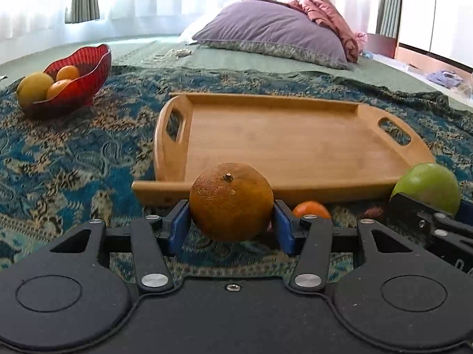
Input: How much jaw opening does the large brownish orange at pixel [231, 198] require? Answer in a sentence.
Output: The large brownish orange at pixel [231, 198] has a width of 1.7 inches.
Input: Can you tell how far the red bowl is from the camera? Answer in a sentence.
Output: The red bowl lies at roughly 14.3 inches from the camera.
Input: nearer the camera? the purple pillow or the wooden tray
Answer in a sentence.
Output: In the depth comparison of the purple pillow and the wooden tray, the closer one is the wooden tray.
